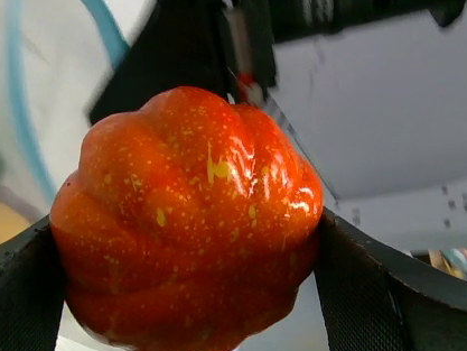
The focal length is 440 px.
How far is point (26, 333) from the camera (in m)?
0.106
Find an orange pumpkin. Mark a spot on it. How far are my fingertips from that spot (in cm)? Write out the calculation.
Where the fingertips would meet: pixel (193, 216), depth ~ 14.9 cm
Orange pumpkin: pixel (186, 215), depth ~ 10.9 cm
Forward = object depth - fingertip depth = 10.9 - 14.9 = -4.0 cm
Right of the fingertips ~ -0.1 cm
Down from the fingertips ~ -0.5 cm
Straight-line distance = sqrt(forward**2 + right**2 + down**2) = sqrt((-4.0)**2 + (-0.1)**2 + (-0.5)**2) = 4.0 cm
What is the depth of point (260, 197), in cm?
11.5
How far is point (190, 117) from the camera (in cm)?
11.8
